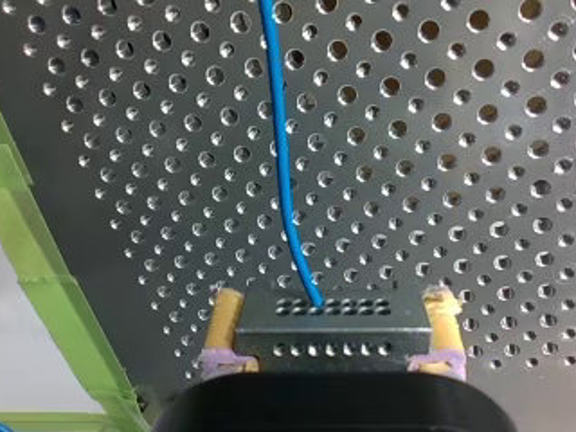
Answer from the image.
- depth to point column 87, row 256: 34.0 cm
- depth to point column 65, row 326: 37.4 cm
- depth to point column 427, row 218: 27.0 cm
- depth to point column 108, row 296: 35.3 cm
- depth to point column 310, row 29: 24.0 cm
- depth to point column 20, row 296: 36.9 cm
